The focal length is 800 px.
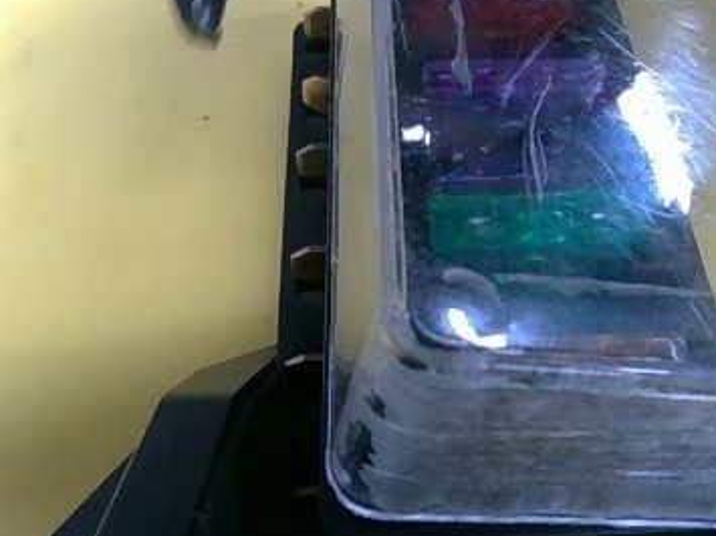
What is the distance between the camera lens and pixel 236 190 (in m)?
0.13

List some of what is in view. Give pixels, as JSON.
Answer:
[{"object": "clear cover", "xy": [622, 168]}]

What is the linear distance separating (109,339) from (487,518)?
0.226ft

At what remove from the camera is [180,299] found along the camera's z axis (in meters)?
0.12

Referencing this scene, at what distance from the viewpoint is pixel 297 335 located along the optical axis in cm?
8.8

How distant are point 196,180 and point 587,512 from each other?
0.300ft

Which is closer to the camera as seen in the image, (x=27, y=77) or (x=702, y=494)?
(x=702, y=494)

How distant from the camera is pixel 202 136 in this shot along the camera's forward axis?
0.473 ft

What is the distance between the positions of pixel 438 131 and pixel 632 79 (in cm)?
2.2

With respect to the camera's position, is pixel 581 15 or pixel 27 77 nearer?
pixel 581 15

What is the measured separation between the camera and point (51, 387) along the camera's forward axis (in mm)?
113

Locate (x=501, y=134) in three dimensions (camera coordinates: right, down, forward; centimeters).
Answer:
(1.3, -1.2, 7.3)

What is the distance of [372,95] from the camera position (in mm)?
75

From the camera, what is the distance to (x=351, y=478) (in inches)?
2.60

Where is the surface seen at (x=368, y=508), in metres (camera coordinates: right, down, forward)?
(0.001, 0.021, 0.067)

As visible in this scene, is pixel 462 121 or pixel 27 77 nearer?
pixel 462 121

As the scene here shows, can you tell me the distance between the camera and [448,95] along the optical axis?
7.6cm

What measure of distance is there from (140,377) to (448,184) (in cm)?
6.2
